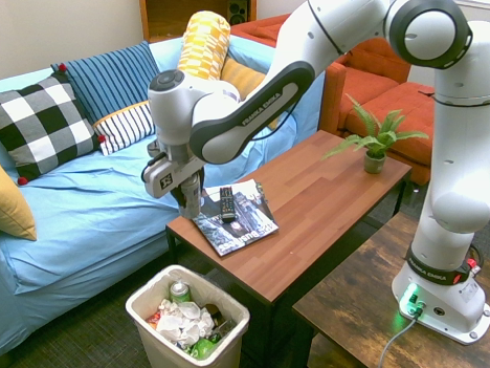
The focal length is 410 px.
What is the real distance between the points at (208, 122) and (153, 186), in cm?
22.0
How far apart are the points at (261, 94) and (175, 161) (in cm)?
28.0
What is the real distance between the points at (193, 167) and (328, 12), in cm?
44.9
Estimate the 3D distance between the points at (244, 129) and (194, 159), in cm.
23.9
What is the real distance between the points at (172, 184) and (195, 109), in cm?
19.9
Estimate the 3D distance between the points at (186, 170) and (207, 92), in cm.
21.2
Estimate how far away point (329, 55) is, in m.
0.694
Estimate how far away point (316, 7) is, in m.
0.665
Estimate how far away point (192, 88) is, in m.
0.774
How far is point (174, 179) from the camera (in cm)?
91.1
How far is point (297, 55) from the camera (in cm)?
67.9
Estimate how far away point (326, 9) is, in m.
0.656
